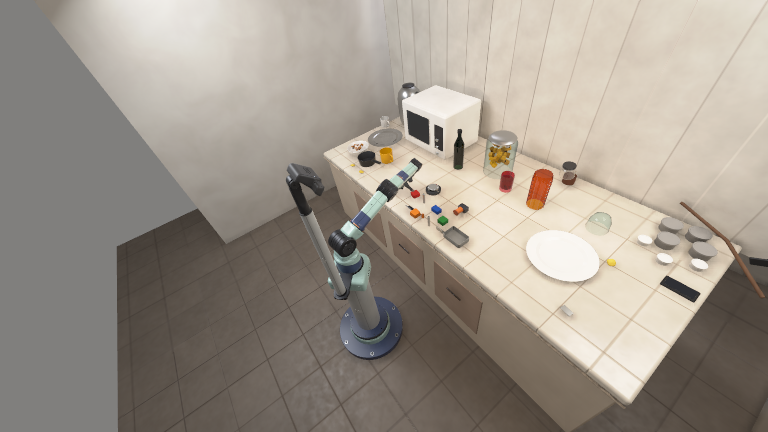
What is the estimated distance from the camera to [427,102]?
89.63 inches

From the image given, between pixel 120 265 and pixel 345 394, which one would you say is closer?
pixel 345 394

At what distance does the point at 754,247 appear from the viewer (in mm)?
1420

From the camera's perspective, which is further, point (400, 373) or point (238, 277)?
point (238, 277)

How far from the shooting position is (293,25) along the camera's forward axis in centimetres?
247.7

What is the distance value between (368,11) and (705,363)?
12.078 feet

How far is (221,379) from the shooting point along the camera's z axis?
2.129 m

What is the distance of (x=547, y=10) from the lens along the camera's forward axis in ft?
5.352

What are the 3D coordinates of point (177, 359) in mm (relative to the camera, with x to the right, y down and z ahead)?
(-1611, 1119, 2285)

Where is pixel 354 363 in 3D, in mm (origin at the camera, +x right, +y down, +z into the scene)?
(-209, 1047, 2080)

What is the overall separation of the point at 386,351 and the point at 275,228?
185.5 centimetres

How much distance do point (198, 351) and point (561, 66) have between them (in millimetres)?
3222

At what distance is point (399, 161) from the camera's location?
2.390m

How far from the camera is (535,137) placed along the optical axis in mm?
2080

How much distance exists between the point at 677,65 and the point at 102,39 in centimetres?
322.4

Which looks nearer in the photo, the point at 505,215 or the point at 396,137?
the point at 505,215

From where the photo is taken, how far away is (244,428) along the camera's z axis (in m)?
1.887

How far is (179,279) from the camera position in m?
2.874

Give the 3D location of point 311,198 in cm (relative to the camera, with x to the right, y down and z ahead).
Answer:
(-86.6, -20.9, 349.8)

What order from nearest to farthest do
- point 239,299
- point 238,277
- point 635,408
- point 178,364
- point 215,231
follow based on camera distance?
point 635,408, point 178,364, point 239,299, point 238,277, point 215,231

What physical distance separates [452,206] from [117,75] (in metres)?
2.455

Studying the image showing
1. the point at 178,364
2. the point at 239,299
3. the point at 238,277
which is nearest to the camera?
the point at 178,364

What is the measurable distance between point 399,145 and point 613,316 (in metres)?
1.875
